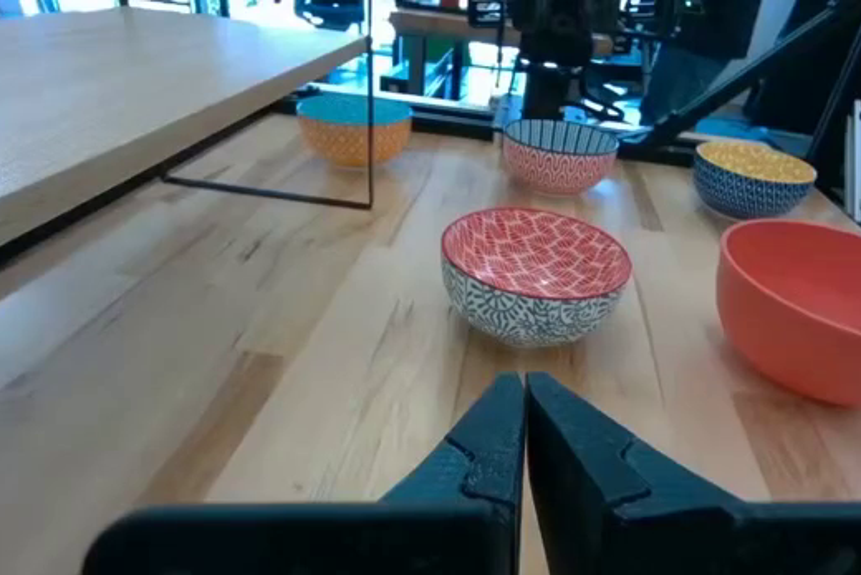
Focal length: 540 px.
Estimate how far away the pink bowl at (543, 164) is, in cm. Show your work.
Actual span: about 11.4 cm
Edges: (504, 151), (611, 164)
Apparent span = sqrt((611 - 504)^2 + (164 - 151)^2) = 108 px
Distance = focal length * actual span / apparent span = 540 * 11.4 / 108 = 57.0 cm
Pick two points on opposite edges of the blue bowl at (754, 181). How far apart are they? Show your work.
Actual span: about 12.9 cm
Edges: (694, 179), (813, 179)
Apparent span = 813 - 694 = 119 px
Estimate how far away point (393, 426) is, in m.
0.285
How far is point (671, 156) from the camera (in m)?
0.706
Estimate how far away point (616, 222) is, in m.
0.543
